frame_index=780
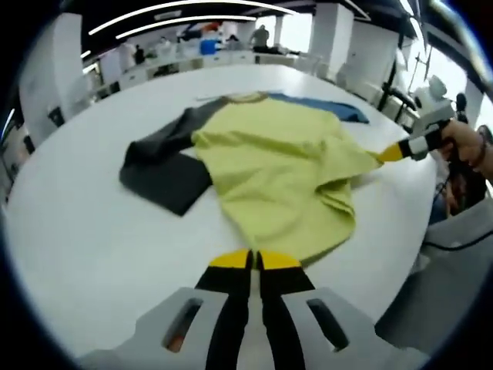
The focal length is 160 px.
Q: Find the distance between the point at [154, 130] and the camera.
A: around 29.3 centimeters
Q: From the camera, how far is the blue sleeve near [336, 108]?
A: around 42.6 centimeters
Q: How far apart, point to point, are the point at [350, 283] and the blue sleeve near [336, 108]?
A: around 47.7 centimeters
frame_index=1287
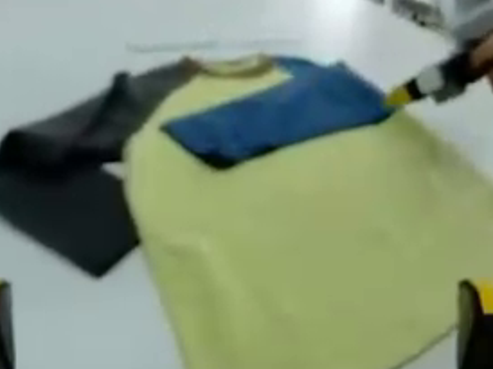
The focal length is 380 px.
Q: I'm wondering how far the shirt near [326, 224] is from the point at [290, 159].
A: around 8.5 centimeters
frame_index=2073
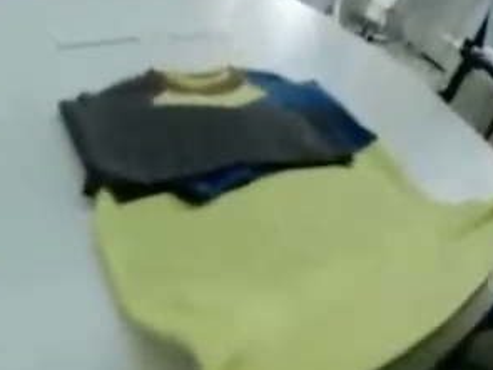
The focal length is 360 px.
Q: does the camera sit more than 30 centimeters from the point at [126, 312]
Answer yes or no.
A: no
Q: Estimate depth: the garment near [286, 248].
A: around 27.1 centimeters
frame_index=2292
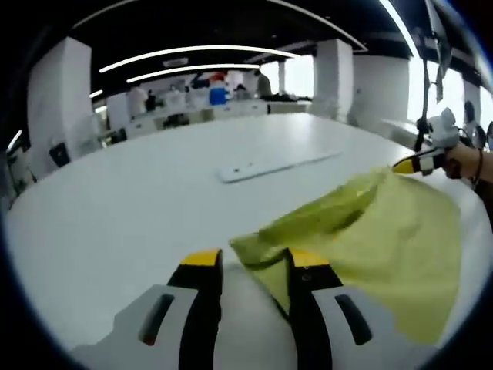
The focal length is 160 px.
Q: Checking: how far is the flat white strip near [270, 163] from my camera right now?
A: around 29.8 centimeters
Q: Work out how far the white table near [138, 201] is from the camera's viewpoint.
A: around 20.5 centimeters
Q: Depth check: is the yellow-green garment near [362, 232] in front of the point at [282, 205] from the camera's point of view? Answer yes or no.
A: yes
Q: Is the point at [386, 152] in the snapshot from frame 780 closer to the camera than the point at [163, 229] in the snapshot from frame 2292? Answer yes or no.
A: no
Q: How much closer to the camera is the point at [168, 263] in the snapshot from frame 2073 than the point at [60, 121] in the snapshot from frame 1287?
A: 8.7 centimeters
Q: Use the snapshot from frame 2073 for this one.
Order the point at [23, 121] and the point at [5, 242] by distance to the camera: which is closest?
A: the point at [5, 242]
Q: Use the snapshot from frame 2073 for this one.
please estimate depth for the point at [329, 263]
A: around 26.1 centimeters
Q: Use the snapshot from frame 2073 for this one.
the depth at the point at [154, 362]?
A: around 18.9 centimeters
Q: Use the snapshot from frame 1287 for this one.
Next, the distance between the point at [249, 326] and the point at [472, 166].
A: around 33.4 centimeters
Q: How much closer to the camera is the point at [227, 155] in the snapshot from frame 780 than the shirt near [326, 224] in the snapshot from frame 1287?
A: 7.3 centimeters
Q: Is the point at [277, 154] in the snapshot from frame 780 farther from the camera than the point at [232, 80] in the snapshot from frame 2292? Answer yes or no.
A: no
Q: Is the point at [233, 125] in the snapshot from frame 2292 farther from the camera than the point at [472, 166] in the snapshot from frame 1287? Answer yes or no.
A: yes
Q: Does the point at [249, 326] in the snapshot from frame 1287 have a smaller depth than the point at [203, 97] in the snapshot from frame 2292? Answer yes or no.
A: yes
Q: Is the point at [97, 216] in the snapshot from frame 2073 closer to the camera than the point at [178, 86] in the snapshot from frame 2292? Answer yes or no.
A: yes
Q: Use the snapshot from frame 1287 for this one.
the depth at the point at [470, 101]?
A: around 54.9 centimeters
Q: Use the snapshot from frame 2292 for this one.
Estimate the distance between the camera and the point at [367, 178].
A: around 22.0 centimeters
